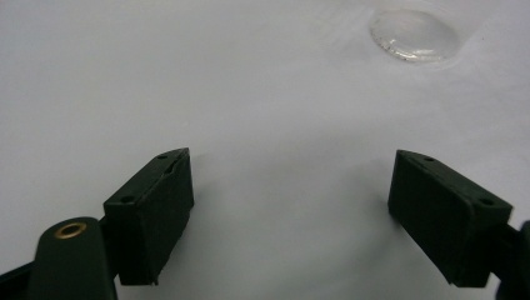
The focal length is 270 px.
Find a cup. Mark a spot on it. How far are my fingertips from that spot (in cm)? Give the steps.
Where the fingertips would meet: at (288, 168), depth ≈ 11.4 cm
Cup: at (416, 34), depth ≈ 15.4 cm
Ahead = object depth − fingertip depth = 15.4 − 11.4 = 4.0 cm
Right of the fingertips ≈ 7.7 cm
Down from the fingertips ≈ -7.4 cm
Straight-line distance = √(ahead² + right² + down²) = √(4.0² + 7.7² + (-7.4)²) = 11.4 cm
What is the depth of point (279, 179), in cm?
11.1
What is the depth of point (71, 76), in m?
0.14
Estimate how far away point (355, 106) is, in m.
0.13
